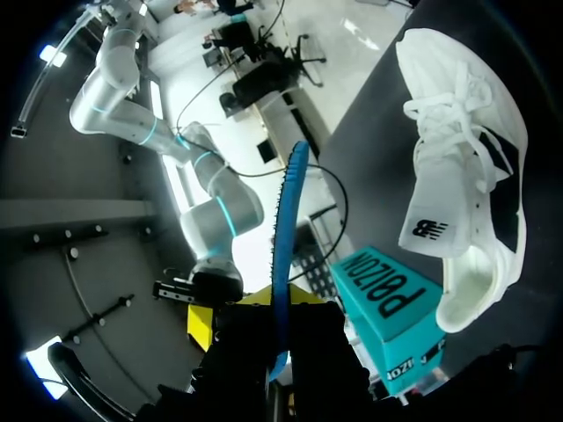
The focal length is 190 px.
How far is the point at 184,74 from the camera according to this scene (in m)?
2.89

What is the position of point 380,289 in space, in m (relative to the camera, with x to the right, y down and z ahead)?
(0.221, 0.166, 0.352)

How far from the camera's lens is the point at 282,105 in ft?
9.89

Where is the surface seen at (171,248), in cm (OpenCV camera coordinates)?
(-198.0, 58.5, 289.3)

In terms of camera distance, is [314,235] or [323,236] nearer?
[314,235]

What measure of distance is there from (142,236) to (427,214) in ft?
11.30

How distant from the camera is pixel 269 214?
3053 millimetres

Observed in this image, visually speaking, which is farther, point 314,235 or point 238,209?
point 314,235

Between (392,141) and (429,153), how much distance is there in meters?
0.20

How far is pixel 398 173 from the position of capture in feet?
0.93

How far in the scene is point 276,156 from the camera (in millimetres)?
2680

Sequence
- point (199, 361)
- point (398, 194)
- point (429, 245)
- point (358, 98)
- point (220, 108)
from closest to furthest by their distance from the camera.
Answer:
point (429, 245) < point (358, 98) < point (398, 194) < point (199, 361) < point (220, 108)

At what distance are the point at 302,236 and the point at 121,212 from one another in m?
2.65

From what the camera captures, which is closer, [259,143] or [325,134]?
[325,134]

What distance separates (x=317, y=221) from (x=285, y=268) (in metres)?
3.06

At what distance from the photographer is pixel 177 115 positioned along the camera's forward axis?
297.0 centimetres

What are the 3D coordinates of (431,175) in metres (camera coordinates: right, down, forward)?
(0.104, -0.028, 0.096)

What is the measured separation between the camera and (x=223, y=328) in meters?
0.07

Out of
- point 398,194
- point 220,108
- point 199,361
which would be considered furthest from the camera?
point 220,108

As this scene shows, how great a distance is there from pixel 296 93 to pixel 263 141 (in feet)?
3.25

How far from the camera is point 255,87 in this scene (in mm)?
1439

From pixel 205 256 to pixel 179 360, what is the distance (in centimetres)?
292.2

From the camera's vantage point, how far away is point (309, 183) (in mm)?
3083
